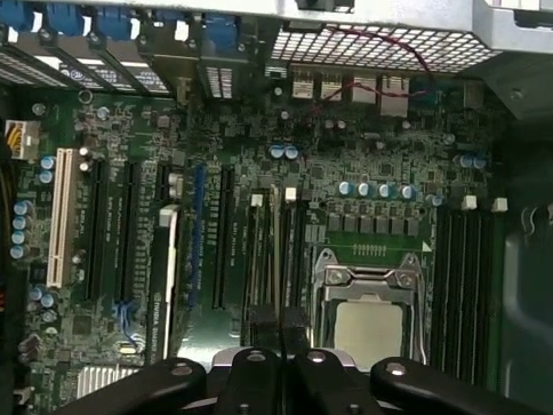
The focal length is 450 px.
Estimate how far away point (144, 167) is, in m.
0.294
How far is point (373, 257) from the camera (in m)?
0.297
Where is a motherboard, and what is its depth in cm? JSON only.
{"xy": [170, 221], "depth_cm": 22.7}
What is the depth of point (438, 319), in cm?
29.4
